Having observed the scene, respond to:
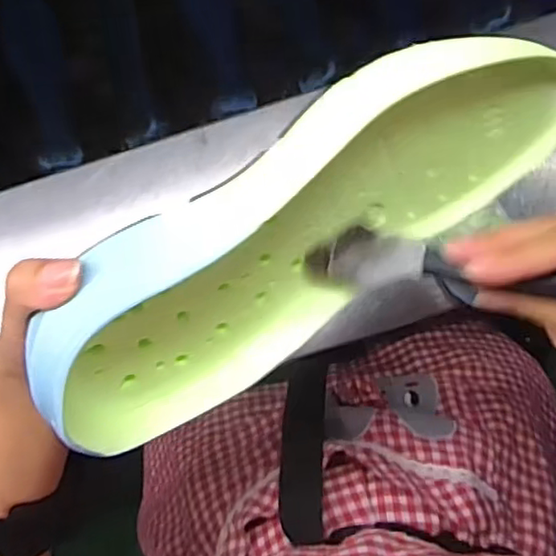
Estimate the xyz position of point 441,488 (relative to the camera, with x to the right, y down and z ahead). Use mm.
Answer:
(115, 146, 459)

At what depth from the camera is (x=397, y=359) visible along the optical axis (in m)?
0.624

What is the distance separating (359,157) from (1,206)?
1.490 feet

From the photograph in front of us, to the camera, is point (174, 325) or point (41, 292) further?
point (174, 325)

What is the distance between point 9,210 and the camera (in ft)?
2.025

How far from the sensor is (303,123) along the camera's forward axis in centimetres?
26.5

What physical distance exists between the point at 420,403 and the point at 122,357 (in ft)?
1.075

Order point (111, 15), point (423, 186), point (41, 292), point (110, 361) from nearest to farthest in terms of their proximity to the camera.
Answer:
point (41, 292) < point (110, 361) < point (423, 186) < point (111, 15)

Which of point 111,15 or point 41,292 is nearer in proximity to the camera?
point 41,292

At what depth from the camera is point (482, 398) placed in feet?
1.781

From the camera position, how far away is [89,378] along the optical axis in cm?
28.1

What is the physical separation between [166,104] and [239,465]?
38.6 centimetres

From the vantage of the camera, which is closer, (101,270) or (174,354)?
(101,270)

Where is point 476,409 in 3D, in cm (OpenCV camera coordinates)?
(16.3, 10.7, 52.9)

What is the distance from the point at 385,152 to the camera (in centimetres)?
28.8

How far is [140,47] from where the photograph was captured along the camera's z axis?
2.239 feet

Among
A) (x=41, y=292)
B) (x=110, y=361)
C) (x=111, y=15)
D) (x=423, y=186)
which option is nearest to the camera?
(x=41, y=292)

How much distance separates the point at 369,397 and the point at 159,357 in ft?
0.868

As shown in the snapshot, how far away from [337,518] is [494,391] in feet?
0.618

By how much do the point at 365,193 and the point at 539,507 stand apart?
0.323 metres

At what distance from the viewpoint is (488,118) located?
0.307 meters

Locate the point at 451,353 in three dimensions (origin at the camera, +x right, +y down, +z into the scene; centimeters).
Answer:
(16.3, 7.0, 60.5)

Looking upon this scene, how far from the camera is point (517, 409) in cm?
54.5
